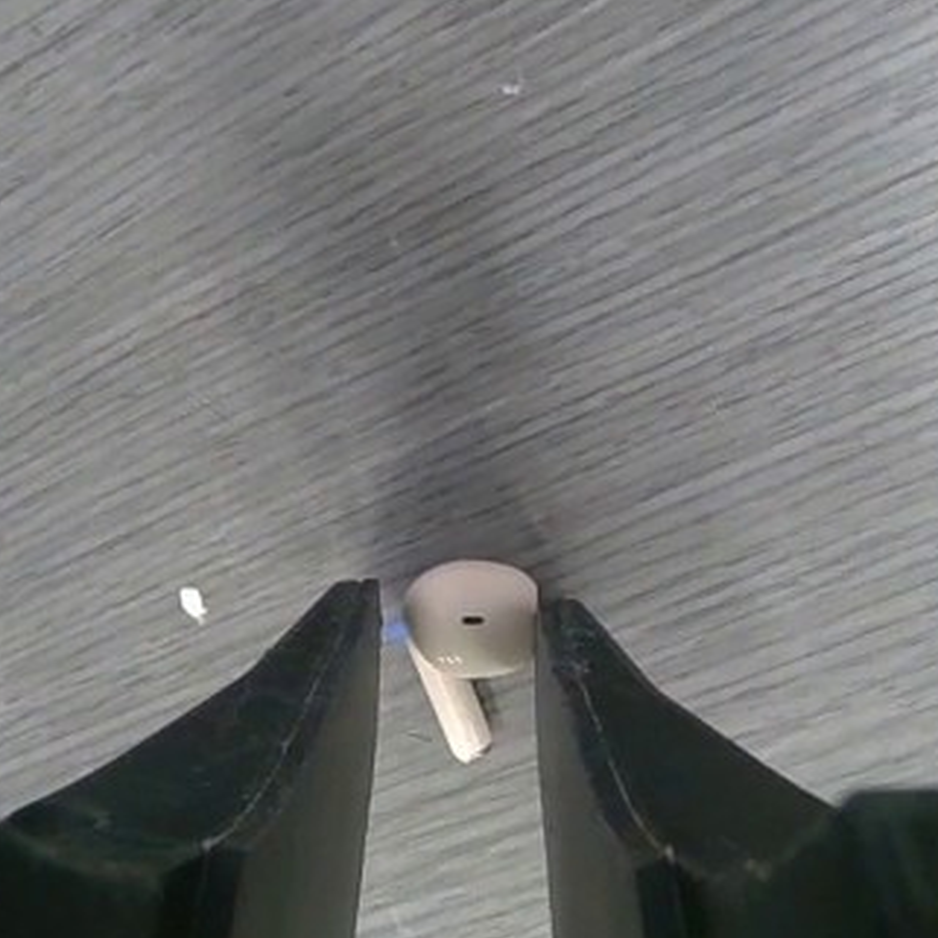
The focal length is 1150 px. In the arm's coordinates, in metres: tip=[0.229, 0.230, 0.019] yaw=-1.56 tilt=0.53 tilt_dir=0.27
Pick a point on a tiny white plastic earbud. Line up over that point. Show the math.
Tiny white plastic earbud: at (471, 609)
Going straight down, the gripper lands at: (456, 605)
Gap right in the picture ≈ 0.002 m
Gap up in the picture ≈ -0.001 m
Picture right, in the arm's axes = (cos(yaw), sin(yaw)) = (cos(-1.56), sin(-1.56)) = (0.011, -1.000)
Picture up, in the arm's axes = (-sin(yaw), cos(yaw)) = (1.000, 0.011)
Move = gap right · picture right + gap up · picture up = 0.002 · (0.011, -1.000) + (-0.001) · (1.000, 0.011) = (-0.001, -0.002) m
Target = tip + move = (0.229, 0.230) + (-0.001, -0.002) = (0.228, 0.228) m
Distance to move = √((-0.001)² + (-0.002)²) = 0.002 m
Lined up already (within 0.02 m)? 0.002 < 0.02, so yes
